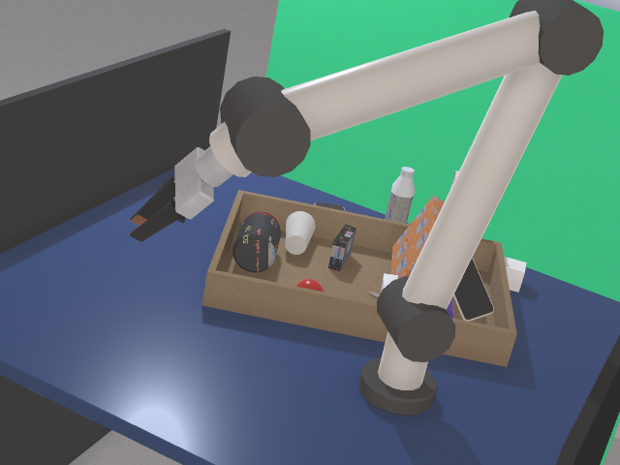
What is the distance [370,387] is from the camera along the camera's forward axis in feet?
6.111

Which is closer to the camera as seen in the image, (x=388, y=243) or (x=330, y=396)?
(x=330, y=396)

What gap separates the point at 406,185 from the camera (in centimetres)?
248.1

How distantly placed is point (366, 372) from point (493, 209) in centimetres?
38.0

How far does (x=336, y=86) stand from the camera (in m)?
1.490

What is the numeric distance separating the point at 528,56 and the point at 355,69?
10.88 inches

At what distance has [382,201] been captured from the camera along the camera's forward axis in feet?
9.593

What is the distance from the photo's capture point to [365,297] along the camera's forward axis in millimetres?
2204

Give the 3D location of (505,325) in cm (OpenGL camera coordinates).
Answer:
(38.2, -18.1, -209.4)

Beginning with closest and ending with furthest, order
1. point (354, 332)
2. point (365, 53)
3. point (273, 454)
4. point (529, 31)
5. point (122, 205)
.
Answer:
point (529, 31), point (273, 454), point (354, 332), point (122, 205), point (365, 53)

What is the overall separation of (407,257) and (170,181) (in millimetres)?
776

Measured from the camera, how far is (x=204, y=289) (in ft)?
6.729

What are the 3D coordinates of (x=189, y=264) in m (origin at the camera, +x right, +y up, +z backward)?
(-0.248, -0.067, -2.202)

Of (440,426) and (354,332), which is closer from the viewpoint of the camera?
(440,426)

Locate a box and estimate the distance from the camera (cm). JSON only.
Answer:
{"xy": [342, 247], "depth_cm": 226.2}

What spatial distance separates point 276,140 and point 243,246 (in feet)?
2.508

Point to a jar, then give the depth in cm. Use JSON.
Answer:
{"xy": [257, 242], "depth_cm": 217.8}

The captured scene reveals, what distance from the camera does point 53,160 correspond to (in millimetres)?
2158

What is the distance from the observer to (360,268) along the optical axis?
91.19 inches
